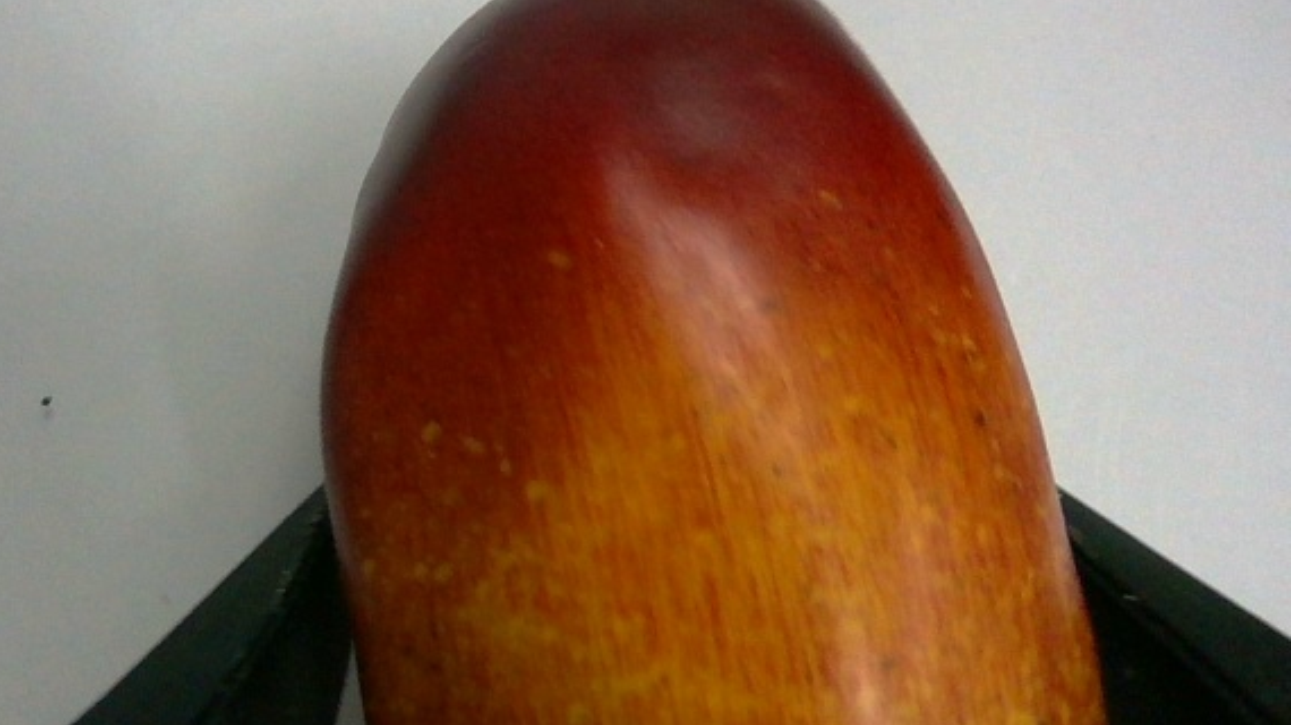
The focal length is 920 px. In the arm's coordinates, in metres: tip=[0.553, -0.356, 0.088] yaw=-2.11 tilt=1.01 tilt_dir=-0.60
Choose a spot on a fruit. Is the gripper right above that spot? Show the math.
Fruit: at (703, 406)
Spot straight below the gripper: (669, 497)
Gap right in the picture ≈ -0.005 m (measured in the arm's xy plane; from this camera angle, the point appears right of the landing spot)
Gap up in the picture ≈ -0.004 m
Picture right, in the arm's axes = (cos(yaw), sin(yaw)) = (cos(-2.11), sin(-2.11)) = (-0.513, -0.858)
Picture up, in the arm's axes = (-sin(yaw), cos(yaw)) = (0.858, -0.513)
Move = gap right × picture right + gap up × picture up = -0.005 × (-0.513, -0.858) + (-0.004) × (0.858, -0.513) = (-0.001, 0.006) m
Target = tip + move = (0.553, -0.356) + (-0.001, 0.006) = (0.552, -0.350) m
Length of the move = √((-0.001)² + 0.006²) = 0.006 m
Lined up (within 0.02 m)? 0.006 < 0.02, so yes
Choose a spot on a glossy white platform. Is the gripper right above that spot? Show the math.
Glossy white platform: at (66, 69)
Spot straight below the gripper: (669, 497)
Gap right in the picture ≈ -0.080 m
Gap up in the picture ≈ 0.062 m
Picture right, in the arm's axes = (cos(yaw), sin(yaw)) = (cos(-2.11), sin(-2.11)) = (-0.513, -0.858)
Picture up, in the arm's axes = (-sin(yaw), cos(yaw)) = (0.858, -0.513)
Move = gap right × picture right + gap up × picture up = -0.080 × (-0.513, -0.858) + 0.062 × (0.858, -0.513) = (0.094, 0.037) m
Target = tip + move = (0.553, -0.356) + (0.094, 0.037) = (0.647, -0.319) m
Length of the move = √(0.094² + 0.037²) = 0.101 m
Lined up (within 0.02 m)? 0.101 ≥ 0.02, so no
